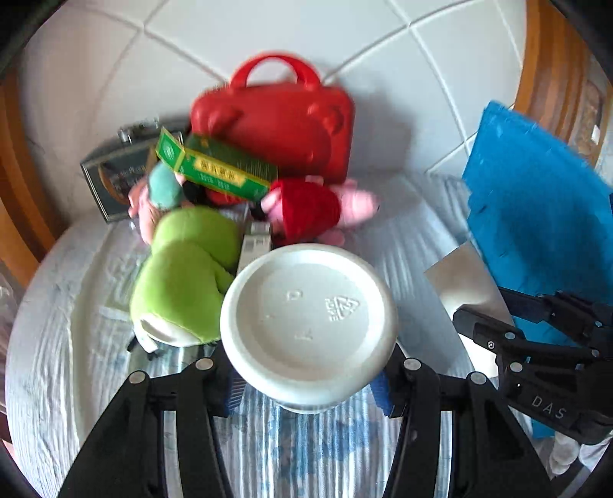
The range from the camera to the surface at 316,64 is 38 cm.
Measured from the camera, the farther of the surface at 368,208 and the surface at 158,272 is the surface at 368,208.
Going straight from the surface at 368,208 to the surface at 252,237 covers 18 cm.
